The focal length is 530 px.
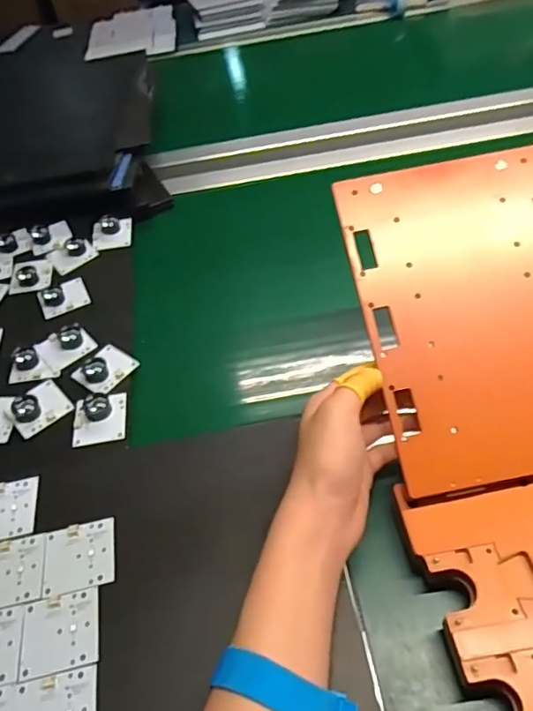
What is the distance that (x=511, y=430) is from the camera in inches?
13.98

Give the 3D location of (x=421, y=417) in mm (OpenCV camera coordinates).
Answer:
(105, 42, 357)

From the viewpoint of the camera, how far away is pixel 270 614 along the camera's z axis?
27.6 cm

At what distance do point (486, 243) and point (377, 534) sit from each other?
226mm

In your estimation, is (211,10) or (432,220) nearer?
(432,220)

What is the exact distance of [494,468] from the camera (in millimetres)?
350

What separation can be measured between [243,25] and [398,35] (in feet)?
1.04

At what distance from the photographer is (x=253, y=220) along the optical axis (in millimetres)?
755

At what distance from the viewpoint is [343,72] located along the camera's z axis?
113.0 cm

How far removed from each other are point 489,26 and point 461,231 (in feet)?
3.25

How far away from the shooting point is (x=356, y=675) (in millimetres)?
293

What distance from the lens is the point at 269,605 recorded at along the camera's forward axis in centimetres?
27.8

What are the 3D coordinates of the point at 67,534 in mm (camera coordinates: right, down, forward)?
(-136, 122, 361)

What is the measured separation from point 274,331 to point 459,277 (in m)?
0.42

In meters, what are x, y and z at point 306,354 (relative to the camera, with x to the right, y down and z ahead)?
(0.039, -0.001, 0.508)

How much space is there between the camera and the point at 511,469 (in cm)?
35.0

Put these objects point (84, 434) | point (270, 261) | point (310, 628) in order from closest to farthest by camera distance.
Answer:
point (310, 628), point (84, 434), point (270, 261)

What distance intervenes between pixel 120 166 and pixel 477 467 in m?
0.52

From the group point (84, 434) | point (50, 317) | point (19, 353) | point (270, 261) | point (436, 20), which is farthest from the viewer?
point (436, 20)

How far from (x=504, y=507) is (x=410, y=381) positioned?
102mm

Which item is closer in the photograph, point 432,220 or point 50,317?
point 432,220

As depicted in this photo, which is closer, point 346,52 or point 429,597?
point 429,597

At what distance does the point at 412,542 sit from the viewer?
342 millimetres
